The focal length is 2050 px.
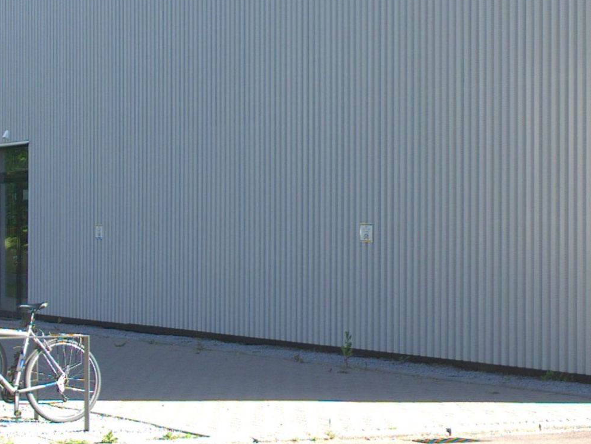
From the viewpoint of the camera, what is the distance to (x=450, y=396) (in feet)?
63.7

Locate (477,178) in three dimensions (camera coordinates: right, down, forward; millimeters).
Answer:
(1944, -466, 21907)

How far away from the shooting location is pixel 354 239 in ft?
80.0

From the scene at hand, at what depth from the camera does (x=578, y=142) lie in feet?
66.3

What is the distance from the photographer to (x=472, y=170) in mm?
21984

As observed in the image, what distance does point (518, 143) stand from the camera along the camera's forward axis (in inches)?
835

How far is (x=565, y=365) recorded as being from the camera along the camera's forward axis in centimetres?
2037

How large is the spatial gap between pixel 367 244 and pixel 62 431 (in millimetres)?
8496

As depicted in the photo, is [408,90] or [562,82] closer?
[562,82]

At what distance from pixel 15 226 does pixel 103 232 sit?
4865mm

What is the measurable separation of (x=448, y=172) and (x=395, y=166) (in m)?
1.19

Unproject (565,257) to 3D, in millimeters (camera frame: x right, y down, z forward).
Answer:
(2682, 348, 20425)

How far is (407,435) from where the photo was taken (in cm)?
1591

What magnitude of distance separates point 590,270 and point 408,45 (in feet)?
14.2

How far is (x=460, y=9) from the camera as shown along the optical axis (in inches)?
877

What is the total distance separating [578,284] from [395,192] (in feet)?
12.5

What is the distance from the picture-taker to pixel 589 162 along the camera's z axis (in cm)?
1999

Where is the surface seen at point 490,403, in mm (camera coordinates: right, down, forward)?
(1769, 1635, 18603)

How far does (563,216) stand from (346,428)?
16.8ft
